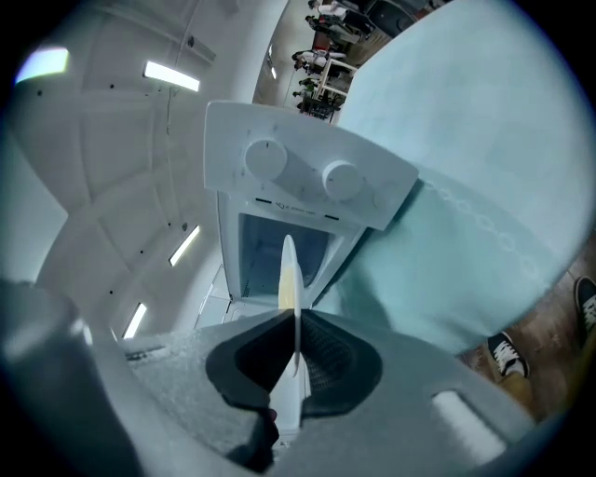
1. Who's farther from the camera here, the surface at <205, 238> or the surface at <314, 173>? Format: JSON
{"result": "surface at <205, 238>"}
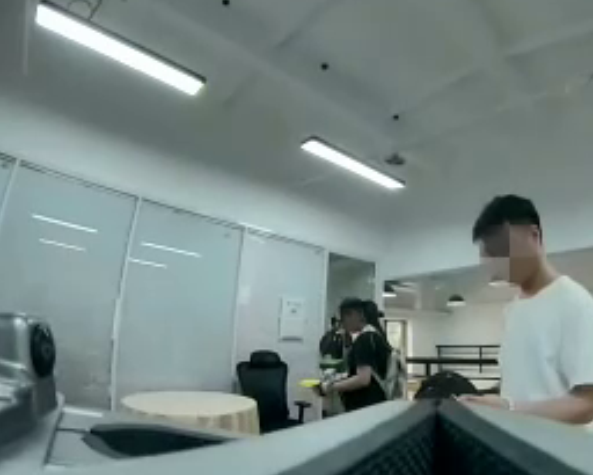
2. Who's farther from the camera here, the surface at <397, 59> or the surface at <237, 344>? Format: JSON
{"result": "surface at <237, 344>"}
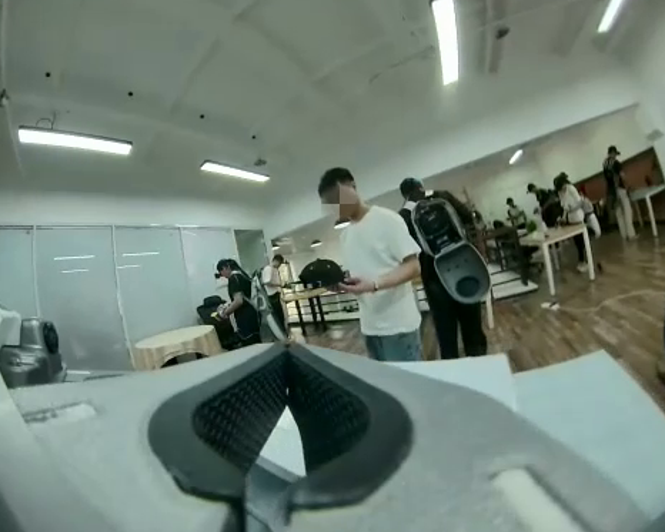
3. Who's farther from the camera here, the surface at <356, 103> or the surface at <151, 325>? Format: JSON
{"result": "surface at <356, 103>"}
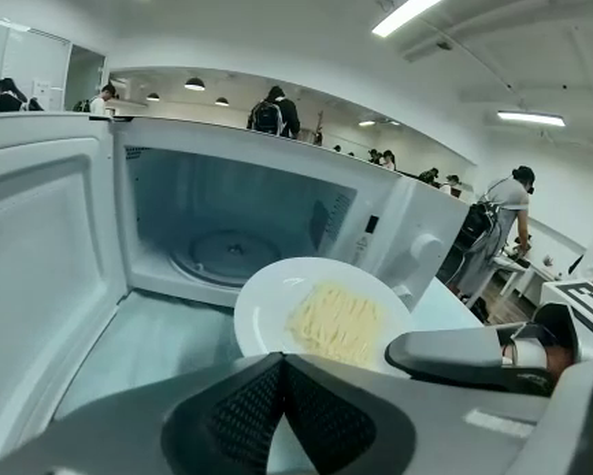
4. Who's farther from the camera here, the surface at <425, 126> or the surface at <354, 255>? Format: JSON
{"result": "surface at <425, 126>"}
